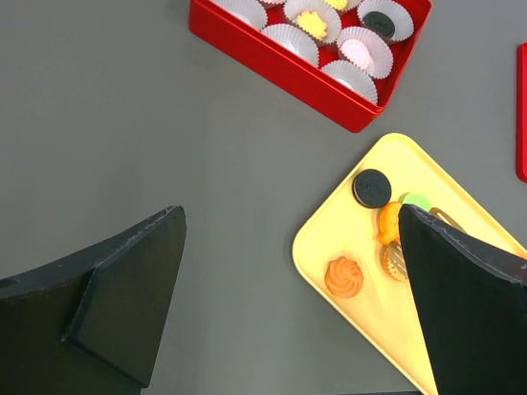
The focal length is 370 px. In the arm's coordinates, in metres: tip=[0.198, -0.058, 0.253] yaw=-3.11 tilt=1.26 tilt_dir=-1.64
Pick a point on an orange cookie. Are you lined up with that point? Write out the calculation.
Orange cookie: pixel (389, 215)
Going straight down, the gripper lands at: (222, 271)
Offset right in the picture ≈ 0.177 m
Offset up in the picture ≈ 0.062 m
Picture right, in the arm's axes = (cos(yaw), sin(yaw)) = (cos(-3.11), sin(-3.11)) = (-1.000, -0.032)
Picture up, in the arm's axes = (-sin(yaw), cos(yaw)) = (0.032, -1.000)
Move = offset right × picture right + offset up × picture up = 0.177 × (-1.000, -0.032) + 0.062 × (0.032, -1.000) = (-0.175, -0.068) m
New position = tip + move = (0.198, -0.058) + (-0.175, -0.068) = (0.023, -0.126) m
Distance to move = √((-0.175)² + (-0.068)²) = 0.188 m
Lined up (within 0.02 m)? 0.188 ≥ 0.02, so no
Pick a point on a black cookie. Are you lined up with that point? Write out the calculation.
Black cookie: pixel (372, 189)
Going straight down, the gripper lands at: (222, 271)
Offset right in the picture ≈ 0.163 m
Offset up in the picture ≈ 0.094 m
Picture right, in the arm's axes = (cos(yaw), sin(yaw)) = (cos(-3.11), sin(-3.11)) = (-1.000, -0.032)
Picture up, in the arm's axes = (-sin(yaw), cos(yaw)) = (0.032, -1.000)
Move = offset right × picture right + offset up × picture up = 0.163 × (-1.000, -0.032) + 0.094 × (0.032, -1.000) = (-0.160, -0.099) m
New position = tip + move = (0.198, -0.058) + (-0.160, -0.099) = (0.038, -0.157) m
Distance to move = √((-0.160)² + (-0.099)²) = 0.188 m
Lined up (within 0.02 m)? 0.188 ≥ 0.02, so no
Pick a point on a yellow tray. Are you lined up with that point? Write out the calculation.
Yellow tray: pixel (342, 228)
Going straight down, the gripper lands at: (222, 271)
Offset right in the picture ≈ 0.129 m
Offset up in the picture ≈ 0.050 m
Picture right, in the arm's axes = (cos(yaw), sin(yaw)) = (cos(-3.11), sin(-3.11)) = (-1.000, -0.032)
Picture up, in the arm's axes = (-sin(yaw), cos(yaw)) = (0.032, -1.000)
Move = offset right × picture right + offset up × picture up = 0.129 × (-1.000, -0.032) + 0.050 × (0.032, -1.000) = (-0.127, -0.054) m
New position = tip + move = (0.198, -0.058) + (-0.127, -0.054) = (0.071, -0.112) m
Distance to move = √((-0.127)² + (-0.054)²) = 0.138 m
Lined up (within 0.02 m)? 0.138 ≥ 0.02, so no
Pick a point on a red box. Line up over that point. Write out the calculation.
Red box: pixel (212, 24)
Going straight down, the gripper lands at: (222, 271)
Offset right in the picture ≈ -0.032 m
Offset up in the picture ≈ 0.257 m
Picture right, in the arm's axes = (cos(yaw), sin(yaw)) = (cos(-3.11), sin(-3.11)) = (-1.000, -0.032)
Picture up, in the arm's axes = (-sin(yaw), cos(yaw)) = (0.032, -1.000)
Move = offset right × picture right + offset up × picture up = -0.032 × (-1.000, -0.032) + 0.257 × (0.032, -1.000) = (0.040, -0.256) m
New position = tip + move = (0.198, -0.058) + (0.040, -0.256) = (0.238, -0.314) m
Distance to move = √(0.040² + (-0.256)²) = 0.259 m
Already lined up (within 0.02 m)? 0.259 ≥ 0.02, so no
